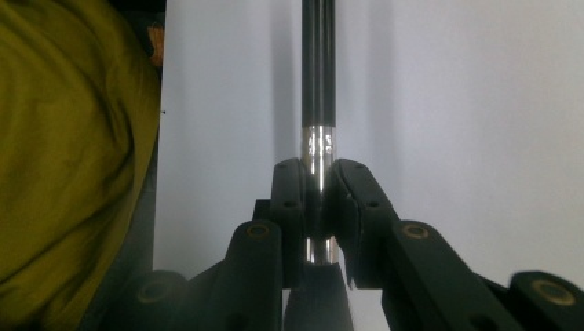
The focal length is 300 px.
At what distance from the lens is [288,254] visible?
0.242 feet

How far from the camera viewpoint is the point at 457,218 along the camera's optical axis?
6.05 inches

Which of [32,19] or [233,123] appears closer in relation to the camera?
[233,123]

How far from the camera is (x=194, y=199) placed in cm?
16.4

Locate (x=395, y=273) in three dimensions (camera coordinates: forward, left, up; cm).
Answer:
(6.4, -2.2, -2.3)

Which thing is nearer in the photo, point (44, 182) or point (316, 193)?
point (316, 193)

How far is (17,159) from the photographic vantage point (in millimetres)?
196

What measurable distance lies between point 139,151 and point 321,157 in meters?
0.186

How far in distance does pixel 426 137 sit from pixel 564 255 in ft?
0.291

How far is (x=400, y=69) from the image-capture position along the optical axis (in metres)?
0.163

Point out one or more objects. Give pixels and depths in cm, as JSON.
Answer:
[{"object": "silver ferrule", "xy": [317, 148], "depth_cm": 9.9}, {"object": "handle", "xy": [317, 68], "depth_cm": 9.7}]

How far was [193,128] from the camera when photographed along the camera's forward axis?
0.552 feet

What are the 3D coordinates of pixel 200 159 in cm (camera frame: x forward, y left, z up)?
(16.6, 5.1, 0.3)

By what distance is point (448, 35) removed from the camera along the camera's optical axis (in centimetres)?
16.3

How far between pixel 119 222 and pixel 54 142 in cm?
7.4

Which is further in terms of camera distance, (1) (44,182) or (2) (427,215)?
(1) (44,182)

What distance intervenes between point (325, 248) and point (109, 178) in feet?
0.654

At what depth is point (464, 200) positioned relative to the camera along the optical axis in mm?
154
